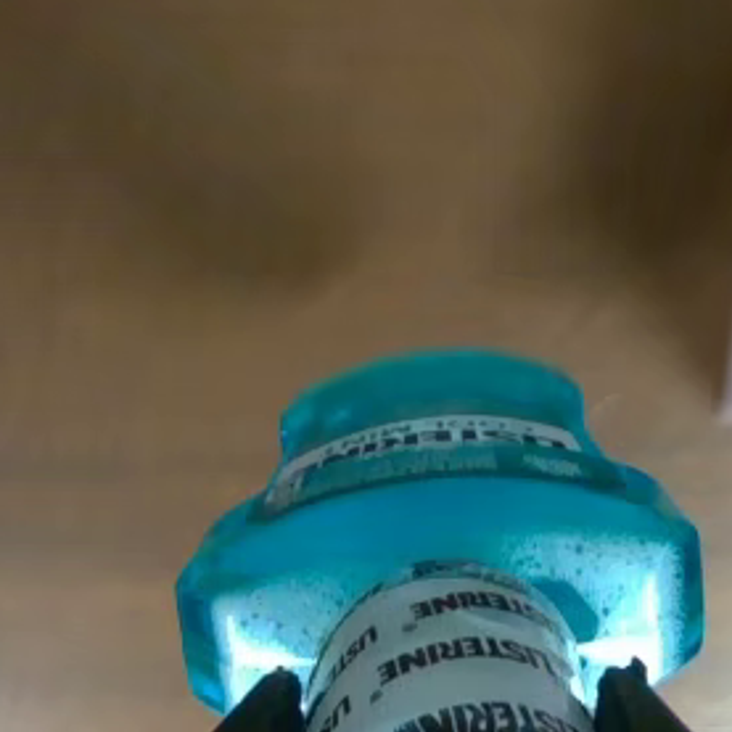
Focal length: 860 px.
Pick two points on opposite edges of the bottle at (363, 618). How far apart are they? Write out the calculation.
Actual size ≈ 7.2 cm
Opposite edges: (181, 618), (701, 618)
Apparent size = 701 - 181 = 520 px
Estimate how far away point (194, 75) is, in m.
0.296
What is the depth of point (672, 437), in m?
0.319
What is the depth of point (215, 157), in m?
0.299
